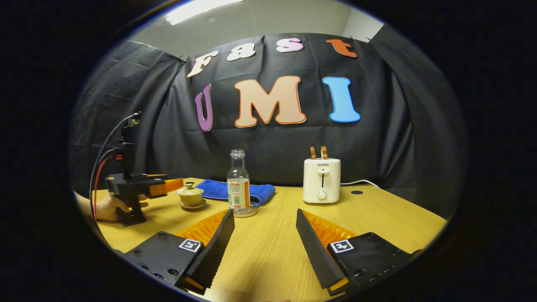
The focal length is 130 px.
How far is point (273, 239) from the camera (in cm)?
23.0
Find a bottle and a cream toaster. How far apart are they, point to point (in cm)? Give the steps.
Bottle: at (238, 183), depth ≈ 34.8 cm
Cream toaster: at (321, 179), depth ≈ 40.5 cm
Gap in the image plane ≈ 25.5 cm
Depth gap = 40.5 − 34.8 = 5.7 cm
Straight-line distance = √(gap in the image plane² + depth gap²) = √(25.5² + 5.7²) = 26.1 cm
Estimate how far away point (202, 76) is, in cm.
80.5
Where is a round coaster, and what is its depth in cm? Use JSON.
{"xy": [246, 212], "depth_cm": 35.9}
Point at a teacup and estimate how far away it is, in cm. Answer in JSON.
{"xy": [191, 196], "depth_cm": 33.8}
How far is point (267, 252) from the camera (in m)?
0.182
